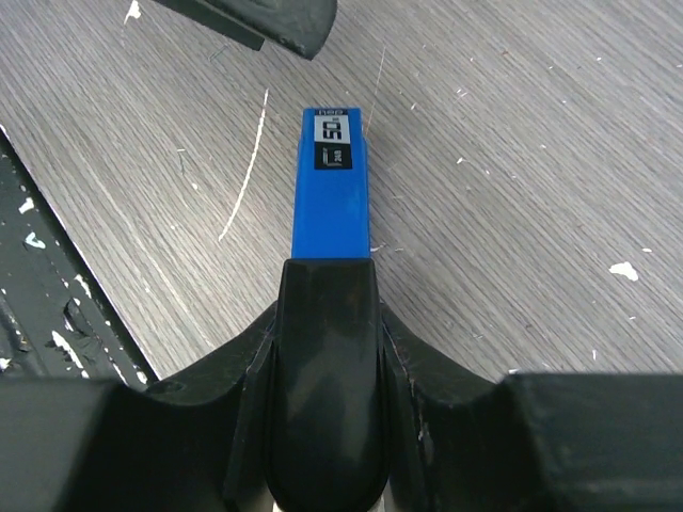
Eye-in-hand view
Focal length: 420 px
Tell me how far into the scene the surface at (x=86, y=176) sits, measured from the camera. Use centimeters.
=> 21.8
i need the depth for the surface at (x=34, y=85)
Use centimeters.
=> 23.3
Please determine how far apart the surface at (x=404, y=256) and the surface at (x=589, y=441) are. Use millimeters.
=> 157
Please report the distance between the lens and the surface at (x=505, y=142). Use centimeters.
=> 18.9
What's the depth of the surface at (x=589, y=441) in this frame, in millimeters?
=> 31
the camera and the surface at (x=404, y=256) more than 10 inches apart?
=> No.
